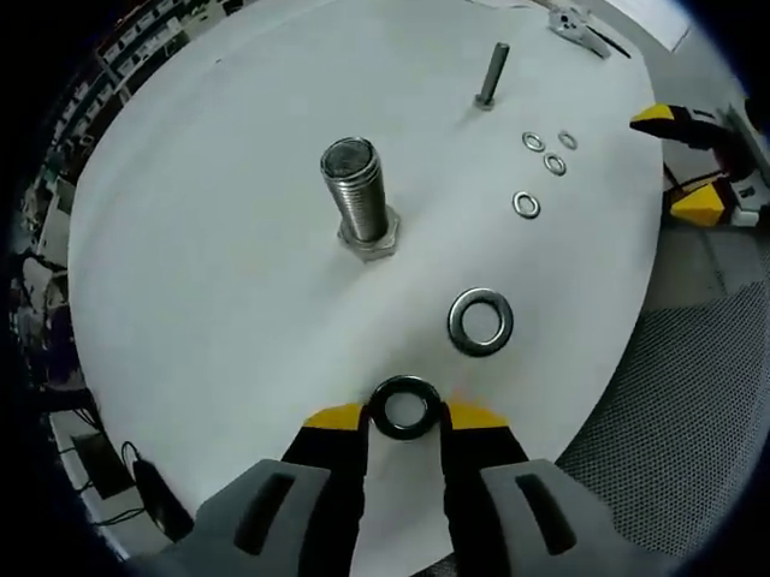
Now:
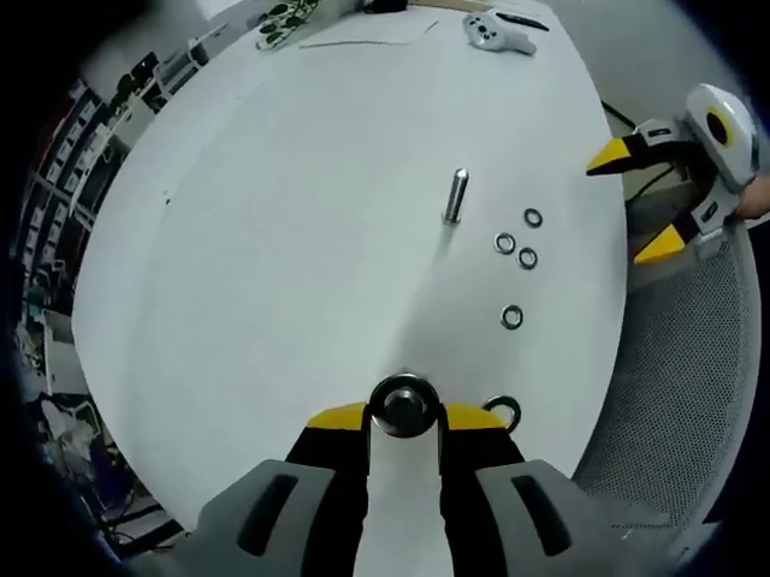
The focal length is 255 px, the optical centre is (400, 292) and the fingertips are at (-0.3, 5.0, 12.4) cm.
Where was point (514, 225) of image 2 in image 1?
[546, 133]
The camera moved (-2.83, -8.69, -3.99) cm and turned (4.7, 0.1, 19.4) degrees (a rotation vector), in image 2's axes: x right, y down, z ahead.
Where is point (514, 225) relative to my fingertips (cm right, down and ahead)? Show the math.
In image 1: (546, 133)
Lens distortion: too large to triangulate
Depth ≈ 20.2 cm
Right of the camera ≈ 10.0 cm
Down from the camera ≈ -5.9 cm
From the fingertips = (right, down, depth) − fingertips = (10.0, -5.9, 20.2) − (-0.3, 5.0, 12.4) = (10.3, -10.9, 7.8) cm
If I closed now, would that point be between the fingertips? no
